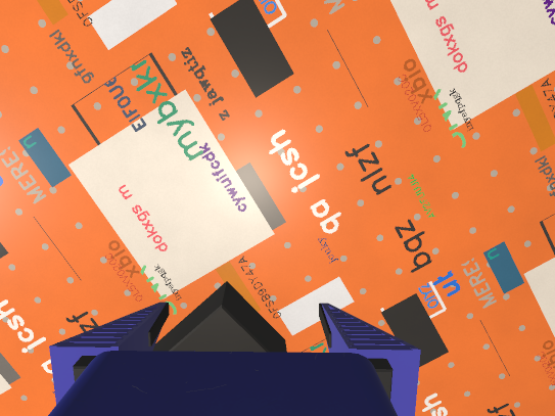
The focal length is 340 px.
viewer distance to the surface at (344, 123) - 6 inches
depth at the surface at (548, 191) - 7 inches
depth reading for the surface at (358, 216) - 7 inches
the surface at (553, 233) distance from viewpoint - 7 inches
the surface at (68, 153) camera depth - 6 inches
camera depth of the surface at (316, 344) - 7 inches
